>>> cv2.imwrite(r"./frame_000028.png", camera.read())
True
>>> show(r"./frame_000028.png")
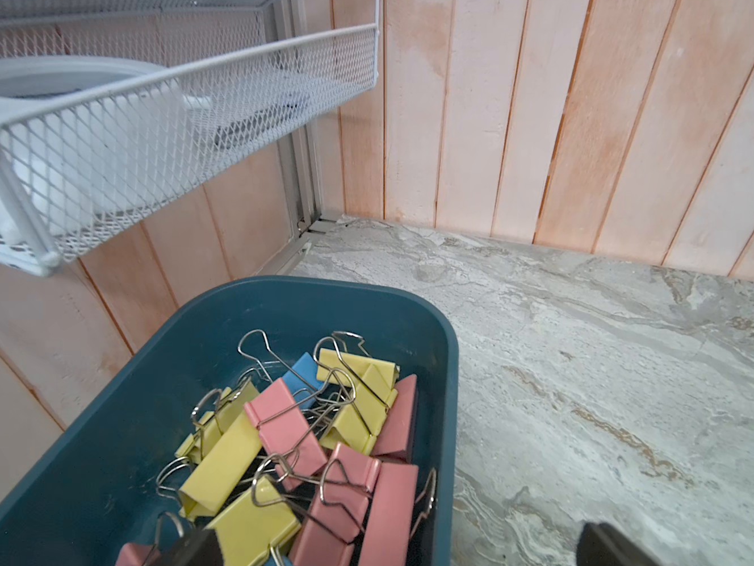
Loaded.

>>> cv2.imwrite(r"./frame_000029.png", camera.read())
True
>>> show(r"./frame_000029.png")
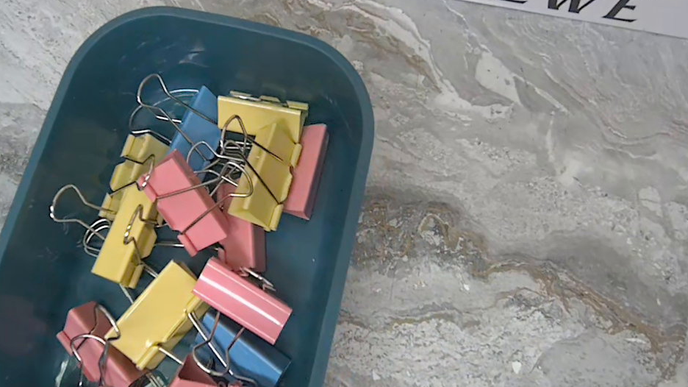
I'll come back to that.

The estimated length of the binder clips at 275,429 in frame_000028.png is five centimetres.
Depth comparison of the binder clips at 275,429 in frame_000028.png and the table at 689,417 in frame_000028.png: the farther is the table.
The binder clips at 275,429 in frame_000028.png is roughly three centimetres across.
